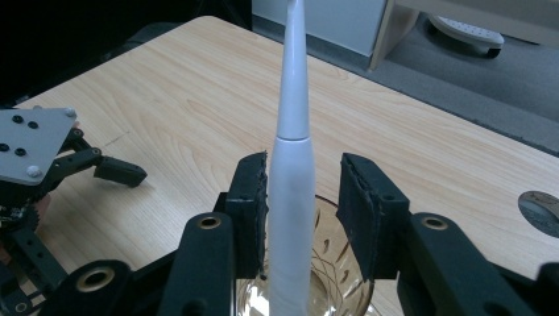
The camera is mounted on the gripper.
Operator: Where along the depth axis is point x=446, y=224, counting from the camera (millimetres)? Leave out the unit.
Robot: 67
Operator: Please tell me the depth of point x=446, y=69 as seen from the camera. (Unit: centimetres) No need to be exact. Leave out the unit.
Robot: 141
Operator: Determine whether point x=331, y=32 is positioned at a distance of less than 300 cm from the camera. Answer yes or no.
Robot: yes
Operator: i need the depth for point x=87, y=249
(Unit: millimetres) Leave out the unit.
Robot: 240
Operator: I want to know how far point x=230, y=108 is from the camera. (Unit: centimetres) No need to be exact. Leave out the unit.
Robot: 35
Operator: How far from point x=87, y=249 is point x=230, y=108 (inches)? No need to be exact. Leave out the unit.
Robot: 8
